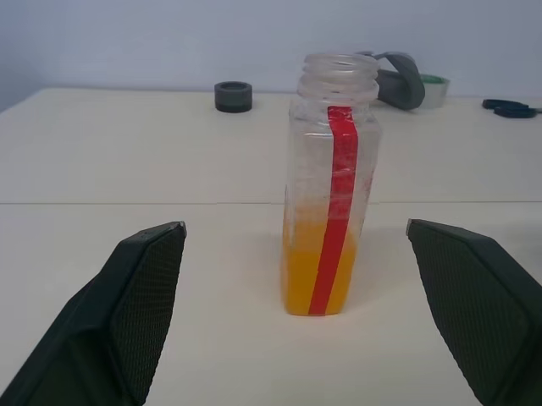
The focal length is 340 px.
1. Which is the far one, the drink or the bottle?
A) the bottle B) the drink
B
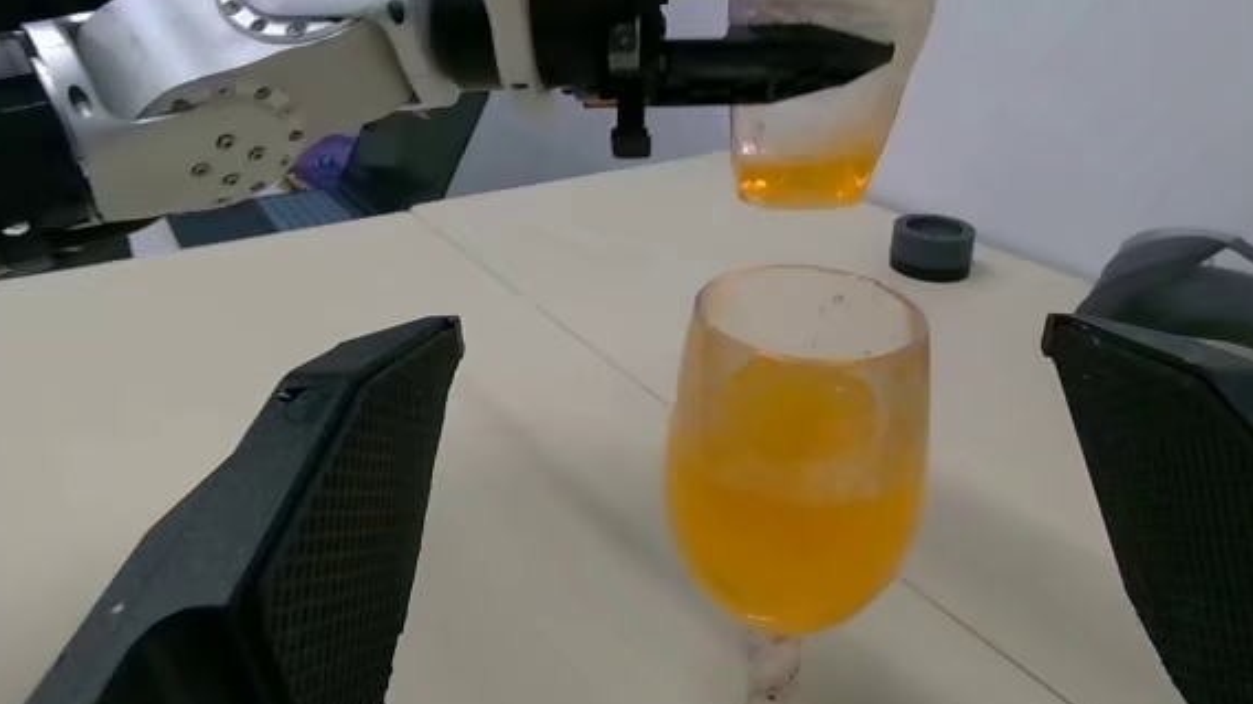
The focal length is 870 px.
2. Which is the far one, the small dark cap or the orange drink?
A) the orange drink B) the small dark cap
B
